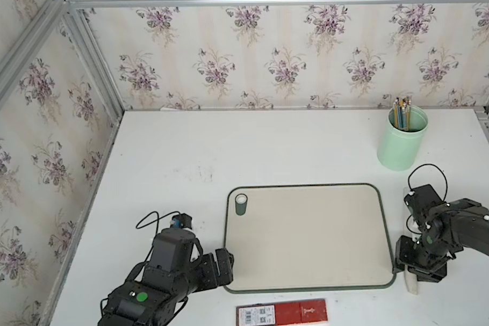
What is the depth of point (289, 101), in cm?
124.2
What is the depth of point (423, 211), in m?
0.751
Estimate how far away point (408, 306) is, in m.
0.852
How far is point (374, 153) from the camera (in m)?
1.123
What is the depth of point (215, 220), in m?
0.977
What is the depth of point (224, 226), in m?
0.967
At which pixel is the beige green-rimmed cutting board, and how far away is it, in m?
(301, 237), 0.945 m
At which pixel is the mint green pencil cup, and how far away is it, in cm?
(400, 145), 102.8 cm
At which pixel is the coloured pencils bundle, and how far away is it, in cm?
(401, 107), 99.4 cm
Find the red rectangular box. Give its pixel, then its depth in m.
(294, 312), 0.826 m
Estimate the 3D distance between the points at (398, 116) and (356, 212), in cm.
27.0
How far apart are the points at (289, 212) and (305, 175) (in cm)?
12.5
